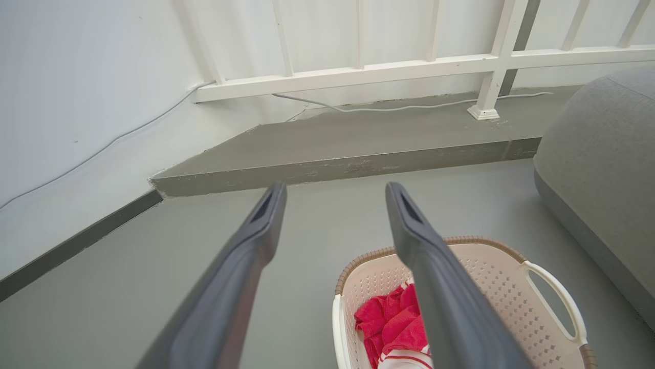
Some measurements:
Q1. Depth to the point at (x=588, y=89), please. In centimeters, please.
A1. Maybe 42.1 cm.

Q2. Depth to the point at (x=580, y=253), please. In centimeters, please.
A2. Maybe 47.7 cm.

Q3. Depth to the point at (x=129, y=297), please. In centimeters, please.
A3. Maybe 50.6 cm.

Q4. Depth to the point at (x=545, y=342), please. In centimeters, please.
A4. Maybe 30.3 cm.

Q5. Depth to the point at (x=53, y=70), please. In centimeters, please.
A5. Maybe 45.1 cm.

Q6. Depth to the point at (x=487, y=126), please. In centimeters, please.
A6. Maybe 73.8 cm.

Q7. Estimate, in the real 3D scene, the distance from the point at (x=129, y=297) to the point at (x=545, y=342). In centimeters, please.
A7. It comes to 73.2 cm.

